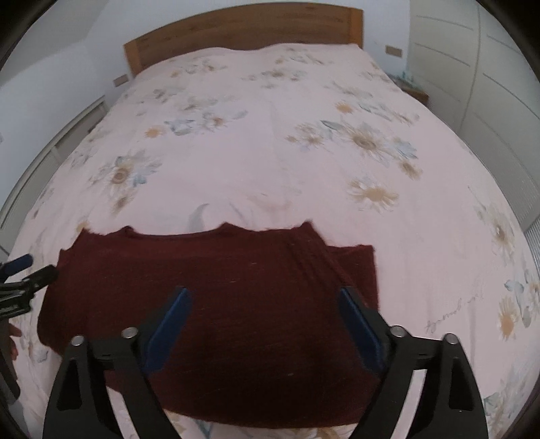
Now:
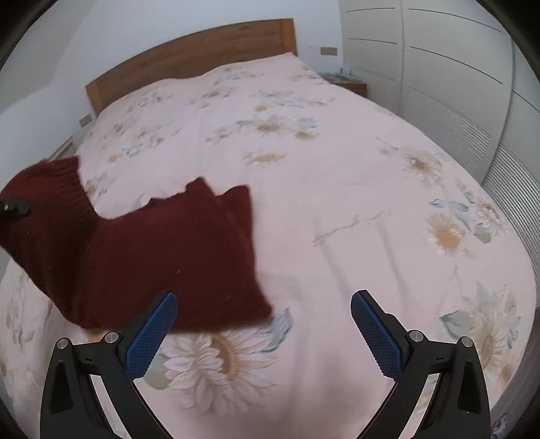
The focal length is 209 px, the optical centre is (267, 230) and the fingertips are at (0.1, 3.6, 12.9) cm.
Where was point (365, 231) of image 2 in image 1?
[462, 316]
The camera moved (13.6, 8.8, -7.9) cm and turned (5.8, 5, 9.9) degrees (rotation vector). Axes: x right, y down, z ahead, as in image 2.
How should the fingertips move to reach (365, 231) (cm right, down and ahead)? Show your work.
Match in image 1: (462, 316)
Lens distortion: too large to triangulate
Estimated depth: about 25.5 cm
Right of the camera: about 12.9 cm
Down from the camera: about 0.1 cm
Offset = (right, down, depth) - fingertips = (12.9, 0.1, 25.5) - (0.1, 3.6, 12.9) = (12.8, -3.5, 12.6) cm
Between the fingers? no
